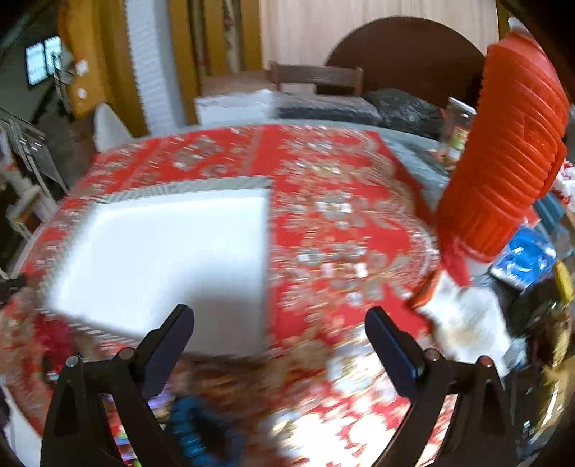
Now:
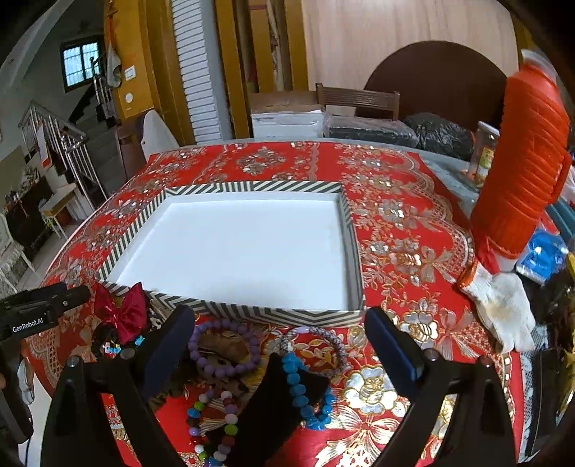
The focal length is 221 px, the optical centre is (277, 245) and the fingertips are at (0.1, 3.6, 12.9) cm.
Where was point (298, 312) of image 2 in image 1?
[195, 354]
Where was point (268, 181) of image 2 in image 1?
[195, 181]
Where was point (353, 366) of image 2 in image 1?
[269, 408]
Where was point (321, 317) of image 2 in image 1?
[218, 360]
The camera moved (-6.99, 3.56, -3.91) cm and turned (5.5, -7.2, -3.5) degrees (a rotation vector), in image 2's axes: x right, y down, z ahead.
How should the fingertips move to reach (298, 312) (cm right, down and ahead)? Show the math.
Match in image 1: (195, 354)
Lens distortion: too large to triangulate
Depth ≈ 18.3 cm
Right of the camera ≈ 1.8 cm
Down from the camera ≈ 5.7 cm
Offset = (right, down, depth) − fingertips = (1.8, 5.7, 18.3) − (0.1, 3.6, 12.9) = (1.7, 2.1, 5.4) cm
Would the fingertips close on that exact spot? no
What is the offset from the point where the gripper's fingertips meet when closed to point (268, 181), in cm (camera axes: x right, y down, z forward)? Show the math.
Match in image 1: (195, 181)
Lens distortion: too large to triangulate
Depth ≈ 34.8 cm
Right of the camera ≈ -1.5 cm
Down from the camera ≈ -10.4 cm
Offset = (right, down, depth) − fingertips = (-1.5, -10.4, 34.8) − (0.1, 3.6, 12.9) = (-1.6, -14.0, 21.9) cm
Would the fingertips close on that exact spot? no
